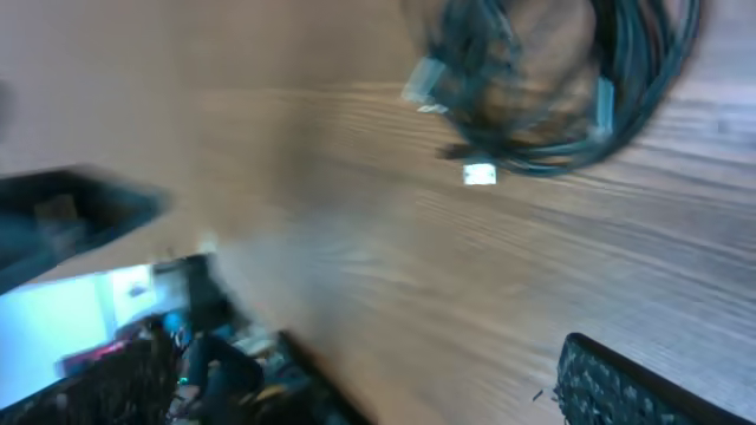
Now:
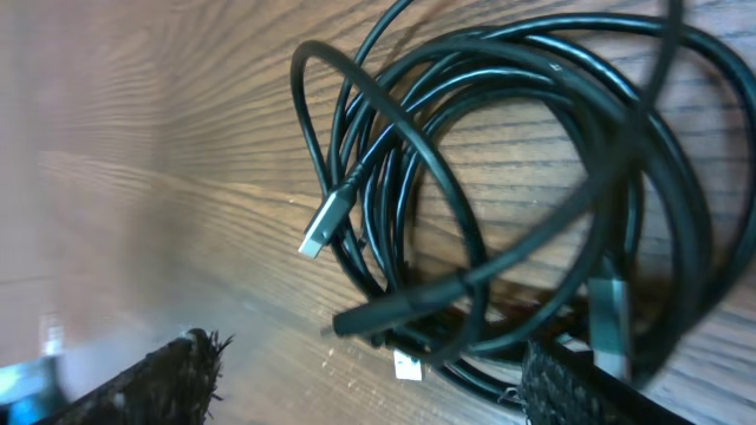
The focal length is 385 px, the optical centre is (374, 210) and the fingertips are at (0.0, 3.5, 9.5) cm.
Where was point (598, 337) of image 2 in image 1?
[600, 116]
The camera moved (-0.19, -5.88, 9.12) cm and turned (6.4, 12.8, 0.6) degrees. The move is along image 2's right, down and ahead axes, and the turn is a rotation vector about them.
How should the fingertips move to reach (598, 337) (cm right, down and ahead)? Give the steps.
In image 1: (600, 116)
Lens distortion: small
With the camera's turn undone = (600, 116) rotated by (-6.4, -12.8, -0.6) degrees = (492, 166)
Shift in y = 166 − 337 = -171 px
Pixels from centre = 166 − 210 = -44 px
Depth = (focal length × move down − pixels from centre × move ahead) / shift = (385 × (-5.88) − (-44) × 9.12) / (-171) = (-2263.8 − (-401.28)) / (-171) = -1862.52 / (-171) = 10.9 cm
Right of the camera = (x − centre x) × depth / focal length = (598 − 374) × 10.9 / 385 = 6.3 cm
Down from the camera = (y − centre y) × depth / focal length = (337 − 210) × 10.9 / 385 = 3.6 cm
From the fingertips = (right, down, depth) − fingertips = (6.3, 3.6, 10.9) − (0.0, 3.5, 9.5) = (6.3, 0.1, 1.4) cm
Between the fingers? no
